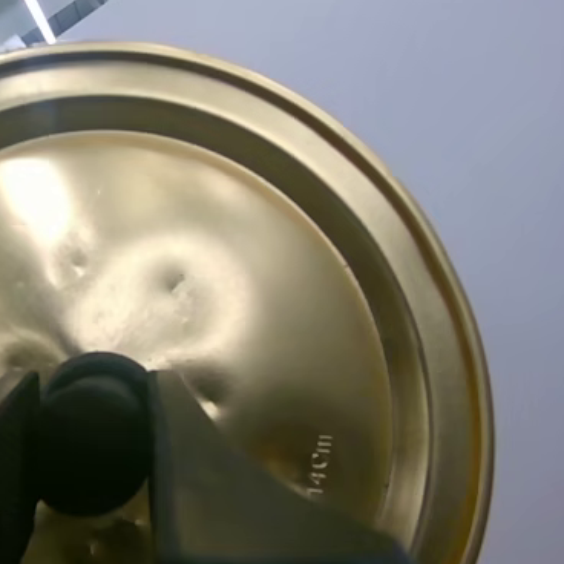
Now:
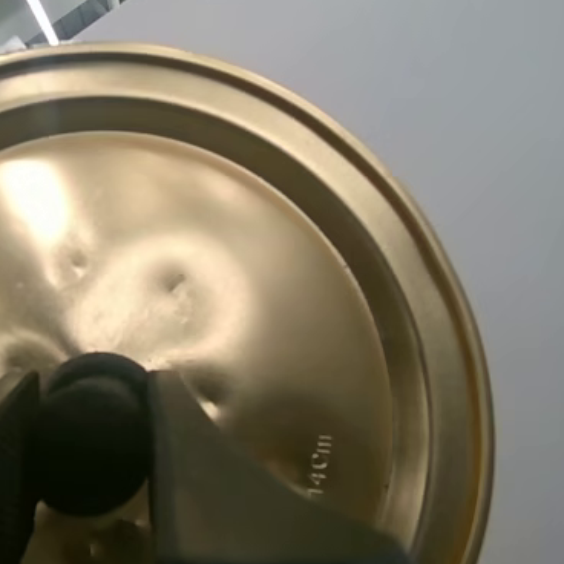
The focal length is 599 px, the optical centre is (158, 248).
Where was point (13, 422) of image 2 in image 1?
on the gripper
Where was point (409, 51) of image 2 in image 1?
[404, 44]
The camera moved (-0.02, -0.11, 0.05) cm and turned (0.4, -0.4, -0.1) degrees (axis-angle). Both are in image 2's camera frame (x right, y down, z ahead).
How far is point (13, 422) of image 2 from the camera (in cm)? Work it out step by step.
Match in image 1: it moves with the camera, so can't triangulate
Depth ≈ 10.3 cm
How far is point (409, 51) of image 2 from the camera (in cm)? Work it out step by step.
Match in image 1: (404, 44)
Lens distortion: small
Corrected for the turn = (404, 44) rotated by (-0.4, 0.4, 0.1) degrees = (409, 49)
Parallax in y = 49 - 51 = -2 px, too small to triangulate
Depth ≈ 30.7 cm
